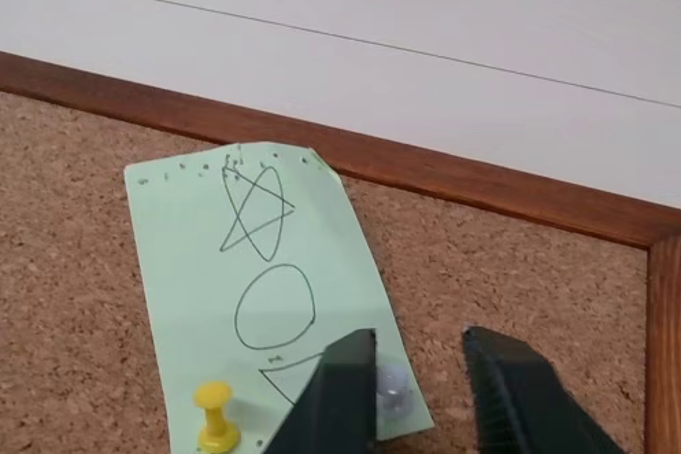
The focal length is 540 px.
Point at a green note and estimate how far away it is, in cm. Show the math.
Position in the image: (258, 266)
Edges: (153, 329), (378, 276)
Span in pixels = √((378 - 153)² + (329 - 276)²) = 231 px
True span ≈ 5.2 cm
Distance from the camera = focal length × true span / span in pixels = 540 × 5.2 / 231 = 12.2 cm
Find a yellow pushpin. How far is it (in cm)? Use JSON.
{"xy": [218, 438], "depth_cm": 10.1}
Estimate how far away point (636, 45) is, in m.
0.23
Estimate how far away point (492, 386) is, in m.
0.08
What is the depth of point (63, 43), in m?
0.22
